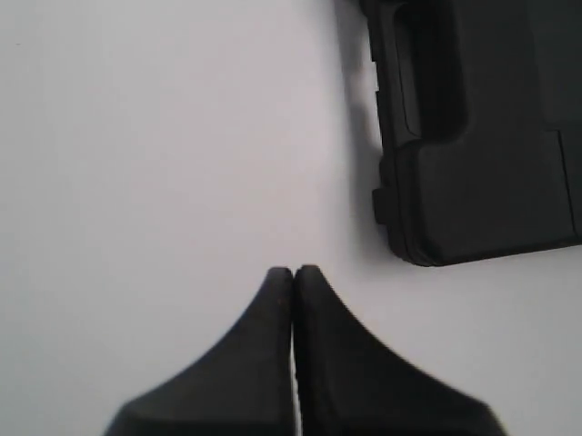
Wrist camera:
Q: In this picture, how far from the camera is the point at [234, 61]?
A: Approx. 32.7 centimetres
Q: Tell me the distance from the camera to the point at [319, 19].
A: Approx. 33.9 centimetres
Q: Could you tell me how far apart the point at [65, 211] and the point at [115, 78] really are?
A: Approx. 9.8 centimetres
